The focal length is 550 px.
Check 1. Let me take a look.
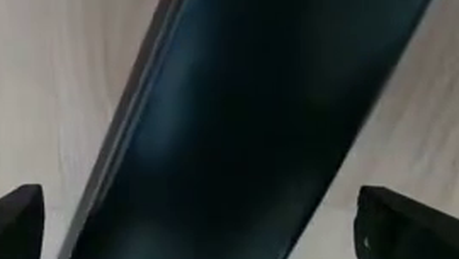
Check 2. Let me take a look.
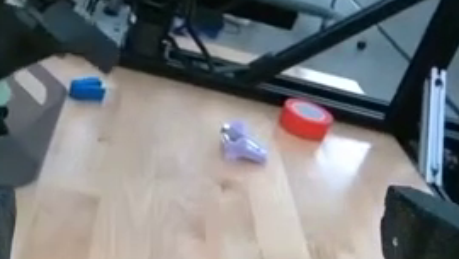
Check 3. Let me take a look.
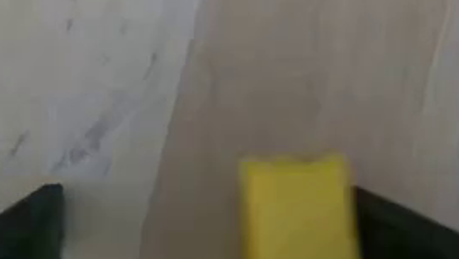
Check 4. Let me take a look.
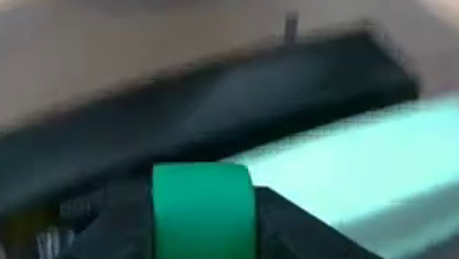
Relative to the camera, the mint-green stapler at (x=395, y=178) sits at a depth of sixteen centimetres.
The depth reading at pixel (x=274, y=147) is seventeen centimetres.
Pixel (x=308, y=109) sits seventeen centimetres from the camera.
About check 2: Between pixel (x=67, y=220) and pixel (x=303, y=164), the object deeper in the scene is pixel (x=303, y=164).
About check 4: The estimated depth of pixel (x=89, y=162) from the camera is fifteen centimetres.
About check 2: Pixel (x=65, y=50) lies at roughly thirty-three centimetres from the camera.
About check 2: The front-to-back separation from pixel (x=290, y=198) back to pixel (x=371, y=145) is eighteen centimetres.
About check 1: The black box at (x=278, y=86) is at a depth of eight centimetres.
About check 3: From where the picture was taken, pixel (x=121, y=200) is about ten centimetres away.
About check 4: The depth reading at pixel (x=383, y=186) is fifteen centimetres.
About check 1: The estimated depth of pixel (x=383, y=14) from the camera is eight centimetres.
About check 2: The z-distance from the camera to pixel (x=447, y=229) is nine centimetres.
